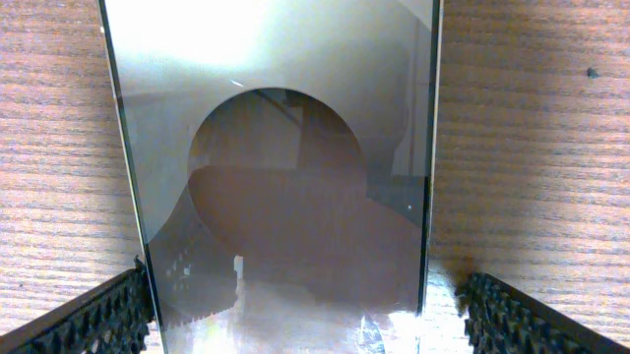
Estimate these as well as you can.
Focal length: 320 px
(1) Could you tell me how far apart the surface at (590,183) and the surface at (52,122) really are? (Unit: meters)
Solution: About 0.150 m
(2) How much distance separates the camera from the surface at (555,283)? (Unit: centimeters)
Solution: About 9.5 cm
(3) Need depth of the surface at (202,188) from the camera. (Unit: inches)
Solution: About 3.2 in
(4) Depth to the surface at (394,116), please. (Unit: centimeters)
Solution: About 7.6 cm
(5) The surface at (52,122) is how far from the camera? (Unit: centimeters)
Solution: About 8.9 cm
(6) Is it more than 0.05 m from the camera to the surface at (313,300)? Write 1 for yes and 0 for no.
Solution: 1
